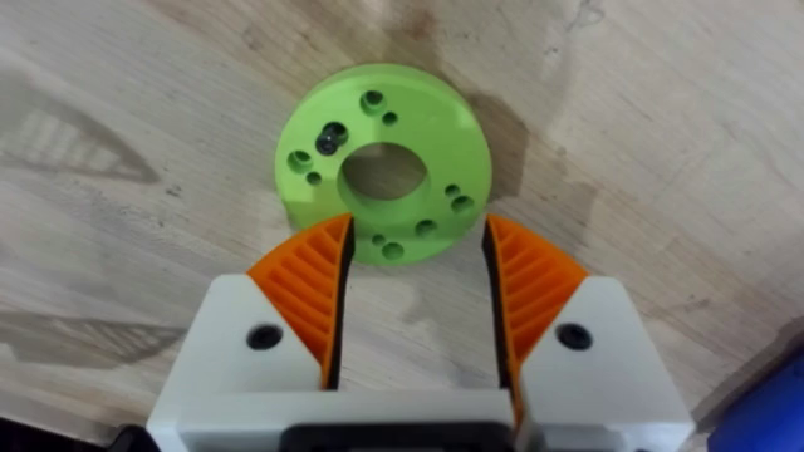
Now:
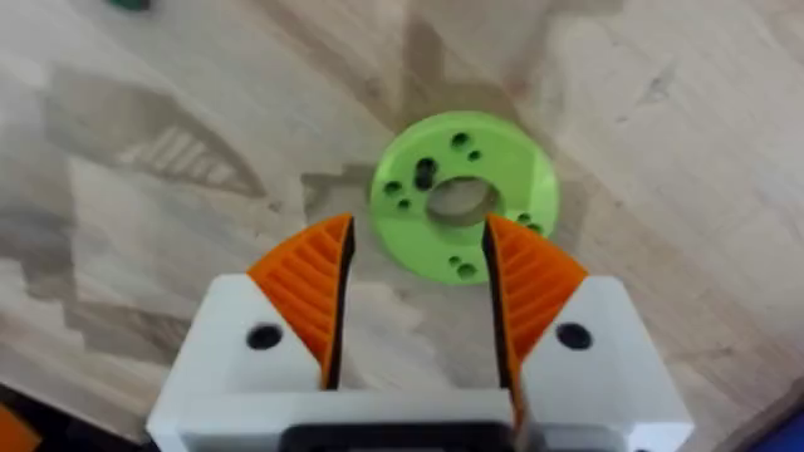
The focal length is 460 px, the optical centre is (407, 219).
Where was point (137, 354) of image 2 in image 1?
[71, 360]
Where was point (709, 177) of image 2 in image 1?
[663, 110]
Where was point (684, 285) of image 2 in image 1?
[648, 236]
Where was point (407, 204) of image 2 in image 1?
[317, 176]
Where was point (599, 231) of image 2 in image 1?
[544, 185]
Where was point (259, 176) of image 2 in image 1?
[147, 158]
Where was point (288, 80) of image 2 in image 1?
[150, 43]
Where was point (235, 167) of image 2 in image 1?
[118, 151]
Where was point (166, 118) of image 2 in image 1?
[25, 102]
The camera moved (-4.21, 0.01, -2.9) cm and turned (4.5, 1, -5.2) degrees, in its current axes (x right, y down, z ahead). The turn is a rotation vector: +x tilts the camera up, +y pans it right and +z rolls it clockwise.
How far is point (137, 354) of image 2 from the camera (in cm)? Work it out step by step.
In image 1: (71, 360)
Lens distortion: small
Corrected for the turn = (71, 360) rotated by (-4.5, -1, 5.2) degrees = (36, 370)
Disparity in x = 36 - 137 = -101 px
Pixels from centre = 36 - 407 = -371 px
Depth = (focal length * move right - pixels from centre * move ahead) / disparity = (460 * (-4.21) - (-371) * (-2.9)) / (-101) = (-1936.6 - 1075.9) / (-101) = -3012.5 / (-101) = 29.8 cm
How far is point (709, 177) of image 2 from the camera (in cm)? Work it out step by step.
In image 1: (663, 110)
Lens distortion: small
Corrected for the turn = (663, 110) rotated by (-4.5, -1, 5.2) degrees = (656, 171)
Disparity in x = 656 - 709 = -53 px
Pixels from centre = 656 - 407 = 249 px
Depth = (focal length * move right - pixels from centre * move ahead) / disparity = (460 * (-4.21) - 249 * (-2.9)) / (-53) = (-1936.6 - (-722.1)) / (-53) = -1214.5 / (-53) = 22.9 cm
